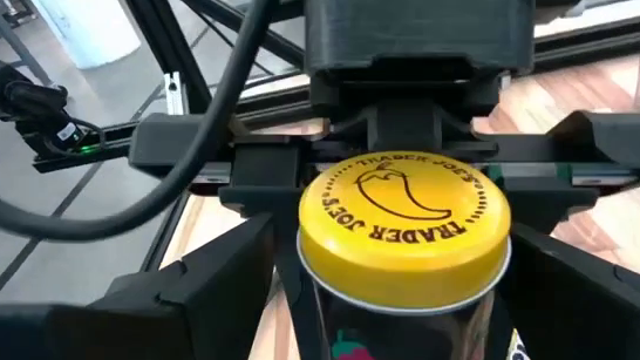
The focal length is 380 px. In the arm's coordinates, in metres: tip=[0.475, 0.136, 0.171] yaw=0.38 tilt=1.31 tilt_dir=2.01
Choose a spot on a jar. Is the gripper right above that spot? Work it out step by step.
Jar: pixel (402, 246)
Where the gripper would land: (385, 230)
Error right in the picture ~ 0.005 m
Error up in the picture ~ -0.028 m
Picture right, in the arm's axes = (cos(yaw), sin(yaw)) = (cos(0.38), sin(0.38)) = (0.929, 0.371)
Picture up, in the arm's axes = (-sin(yaw), cos(yaw)) = (-0.371, 0.929)
Move = error right * picture right + error up * picture up = 0.005 * (0.929, 0.371) + (-0.028) * (-0.371, 0.929) = (0.015, -0.024) m
New position = tip + move = (0.475, 0.136) + (0.015, -0.024) = (0.490, 0.112) m
Distance to move = sqrt(0.015**2 + (-0.024)**2) = 0.028 m
Lined up (within 0.02 m)? 0.028 >= 0.02, so no
